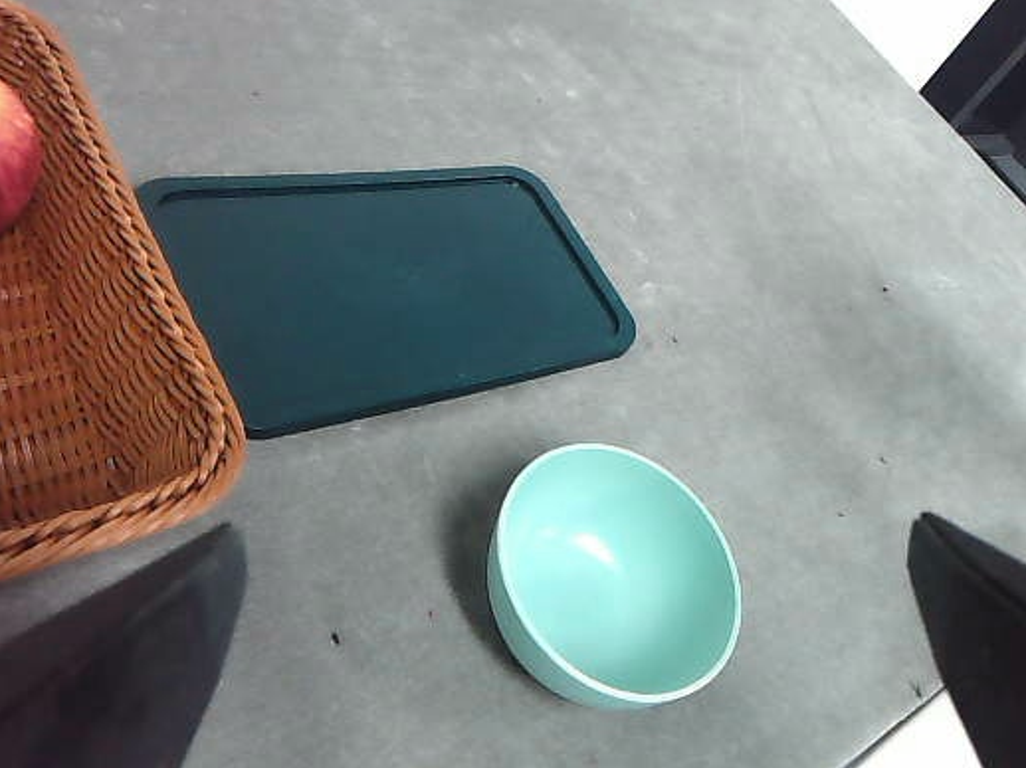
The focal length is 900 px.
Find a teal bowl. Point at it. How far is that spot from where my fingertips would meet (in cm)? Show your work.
Where the fingertips would meet: at (588, 543), depth ≈ 12.3 cm
Teal bowl: at (616, 575), depth ≈ 44.5 cm
Ahead = object depth - fingertip depth = 44.5 - 12.3 = 32.2 cm
Right of the fingertips ≈ 1.7 cm
Down from the fingertips ≈ 9.3 cm
Total distance = √(ahead² + right² + down²) = √(32.2² + 1.7² + 9.3²) = 33.6 cm
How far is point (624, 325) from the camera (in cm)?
57.5
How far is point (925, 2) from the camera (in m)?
1.481
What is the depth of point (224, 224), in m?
0.487
